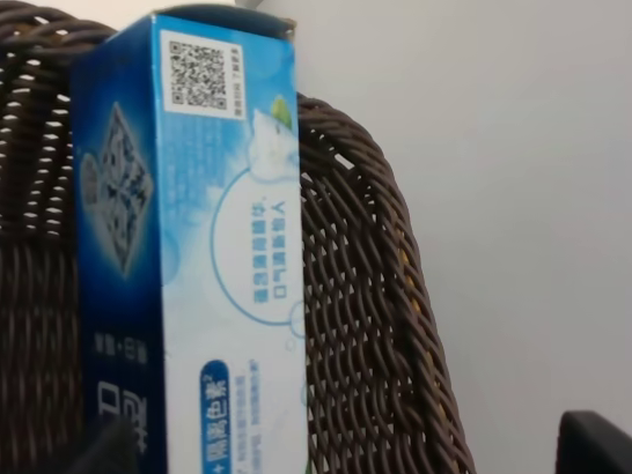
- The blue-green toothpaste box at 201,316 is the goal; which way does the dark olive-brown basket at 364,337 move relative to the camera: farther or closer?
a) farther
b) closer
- b)
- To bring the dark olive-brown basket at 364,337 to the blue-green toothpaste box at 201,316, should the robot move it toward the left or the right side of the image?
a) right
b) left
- b)
